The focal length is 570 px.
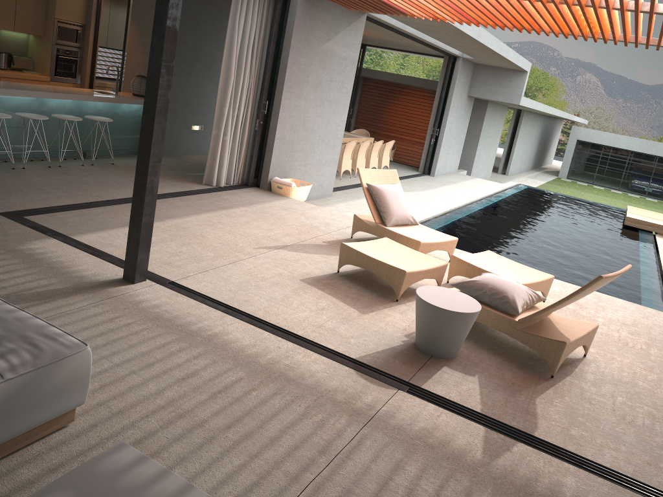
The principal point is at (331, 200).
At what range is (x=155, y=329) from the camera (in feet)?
11.9

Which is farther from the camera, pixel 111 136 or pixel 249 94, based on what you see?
pixel 111 136

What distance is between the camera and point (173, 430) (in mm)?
2708

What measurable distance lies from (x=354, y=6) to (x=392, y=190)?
2.85 meters

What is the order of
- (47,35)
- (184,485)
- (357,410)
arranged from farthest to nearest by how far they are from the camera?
(47,35) > (357,410) > (184,485)

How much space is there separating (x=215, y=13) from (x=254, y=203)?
398 cm

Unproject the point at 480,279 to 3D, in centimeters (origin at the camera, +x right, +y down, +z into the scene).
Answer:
(120, 63, 460)

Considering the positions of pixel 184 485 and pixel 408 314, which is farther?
pixel 408 314

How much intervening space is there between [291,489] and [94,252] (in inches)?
117

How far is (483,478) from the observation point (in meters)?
2.79

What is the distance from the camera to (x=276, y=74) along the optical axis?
8205 mm

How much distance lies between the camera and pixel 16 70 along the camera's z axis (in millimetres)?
9477

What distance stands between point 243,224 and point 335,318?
2.40 metres

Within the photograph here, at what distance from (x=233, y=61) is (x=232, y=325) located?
15.3 ft

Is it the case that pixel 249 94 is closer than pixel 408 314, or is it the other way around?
pixel 408 314

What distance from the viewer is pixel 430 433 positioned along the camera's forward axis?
308 cm

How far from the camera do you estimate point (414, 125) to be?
20.6 metres

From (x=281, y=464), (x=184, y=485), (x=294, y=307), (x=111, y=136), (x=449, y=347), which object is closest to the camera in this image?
(x=184, y=485)

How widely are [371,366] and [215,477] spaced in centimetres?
146

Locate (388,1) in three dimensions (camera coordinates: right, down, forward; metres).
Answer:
(0.69, -2.43, 6.98)

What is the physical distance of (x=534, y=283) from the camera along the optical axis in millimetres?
5390

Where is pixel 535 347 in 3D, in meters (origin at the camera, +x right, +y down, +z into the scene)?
(1.48, 1.07, 4.15)

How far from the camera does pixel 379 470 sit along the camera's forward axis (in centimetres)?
271
